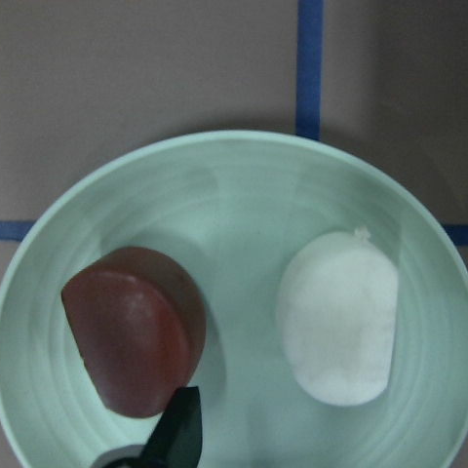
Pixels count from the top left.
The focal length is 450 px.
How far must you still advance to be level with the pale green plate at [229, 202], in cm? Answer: 3.3
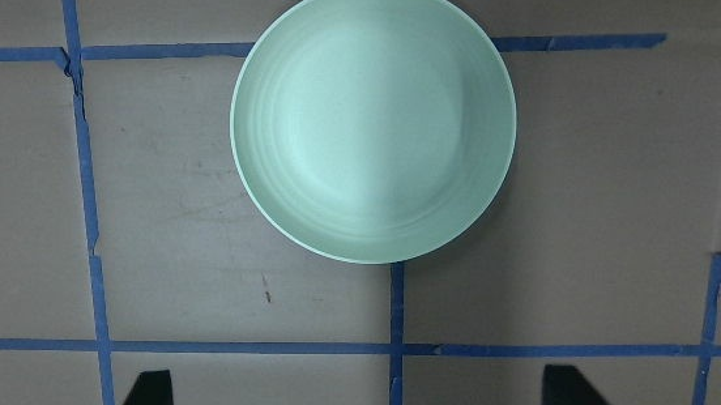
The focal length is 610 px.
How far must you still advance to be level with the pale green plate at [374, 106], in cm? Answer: 29.4
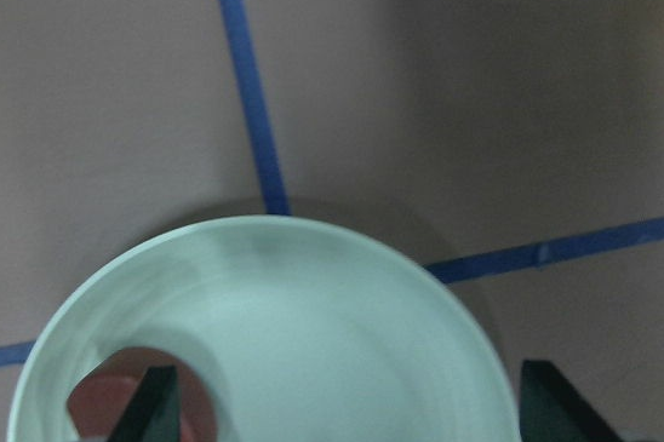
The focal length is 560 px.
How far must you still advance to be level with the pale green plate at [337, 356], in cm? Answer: 7.4
